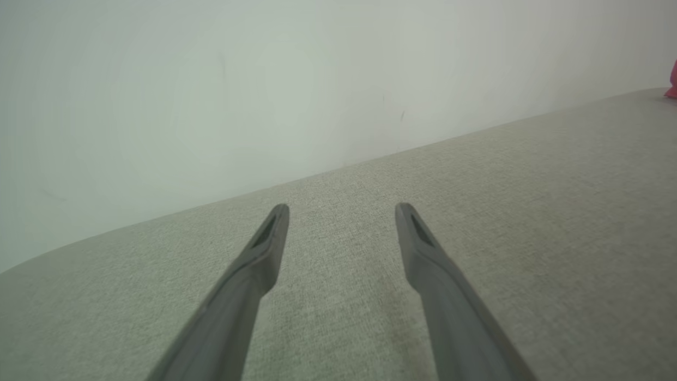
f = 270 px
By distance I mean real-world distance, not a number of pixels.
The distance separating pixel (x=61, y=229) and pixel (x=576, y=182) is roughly 0.685 meters.
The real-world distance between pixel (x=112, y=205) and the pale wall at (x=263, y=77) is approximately 0.324 meters.
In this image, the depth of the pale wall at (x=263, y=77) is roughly 0.406 meters.
